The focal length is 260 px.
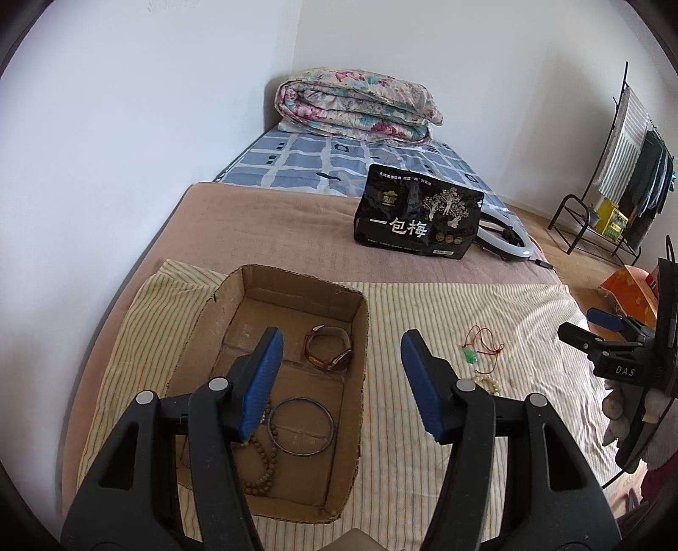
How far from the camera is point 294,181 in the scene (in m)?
0.658

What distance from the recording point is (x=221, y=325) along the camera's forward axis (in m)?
0.286

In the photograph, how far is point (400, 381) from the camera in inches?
11.65

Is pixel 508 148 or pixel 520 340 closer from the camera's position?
pixel 520 340

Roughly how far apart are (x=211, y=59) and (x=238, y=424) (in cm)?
69.9

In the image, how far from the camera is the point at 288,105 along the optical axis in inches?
36.50

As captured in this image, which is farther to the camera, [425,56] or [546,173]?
[546,173]

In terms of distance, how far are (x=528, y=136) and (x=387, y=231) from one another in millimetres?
1782

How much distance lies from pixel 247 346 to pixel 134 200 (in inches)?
12.60

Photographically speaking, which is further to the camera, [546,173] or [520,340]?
[546,173]

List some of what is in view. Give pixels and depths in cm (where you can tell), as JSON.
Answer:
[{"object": "dark bangle", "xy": [302, 426]}, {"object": "wristwatch", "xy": [328, 348], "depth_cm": 31.0}, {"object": "shallow cardboard box", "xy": [300, 383], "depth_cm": 27.2}]

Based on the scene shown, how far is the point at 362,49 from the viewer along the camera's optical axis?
43.33 inches

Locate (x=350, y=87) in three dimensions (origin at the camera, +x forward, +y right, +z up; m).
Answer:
(0.880, 0.040, 0.727)

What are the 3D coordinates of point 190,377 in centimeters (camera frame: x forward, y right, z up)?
(21.7, -15.2, -11.3)

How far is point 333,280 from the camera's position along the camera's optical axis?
1.338 feet

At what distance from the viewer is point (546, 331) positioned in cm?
38.7

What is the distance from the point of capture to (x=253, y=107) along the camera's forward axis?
0.807 meters

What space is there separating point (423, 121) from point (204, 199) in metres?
0.963
